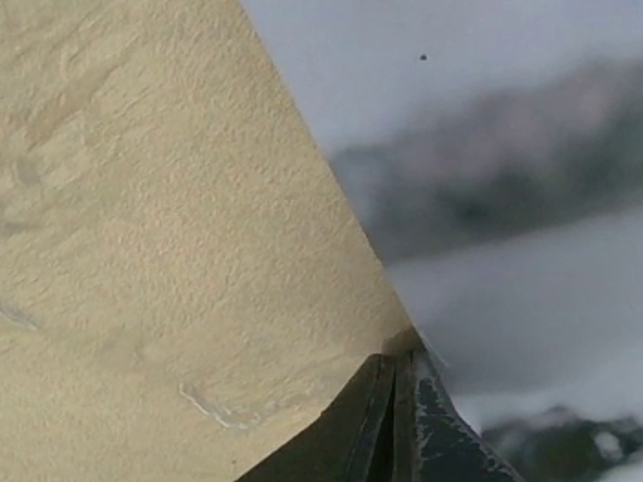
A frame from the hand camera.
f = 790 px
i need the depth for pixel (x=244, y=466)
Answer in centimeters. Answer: The depth is 17.9cm.
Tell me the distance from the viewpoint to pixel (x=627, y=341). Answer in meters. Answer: Pixel (x=627, y=341) sits about 0.128m away.
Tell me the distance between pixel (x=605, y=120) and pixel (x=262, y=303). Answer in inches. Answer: ~2.8in
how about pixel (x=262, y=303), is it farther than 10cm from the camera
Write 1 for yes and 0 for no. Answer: 1
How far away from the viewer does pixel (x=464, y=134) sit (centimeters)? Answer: It's 11.8cm away.
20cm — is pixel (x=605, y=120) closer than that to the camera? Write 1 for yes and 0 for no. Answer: 1
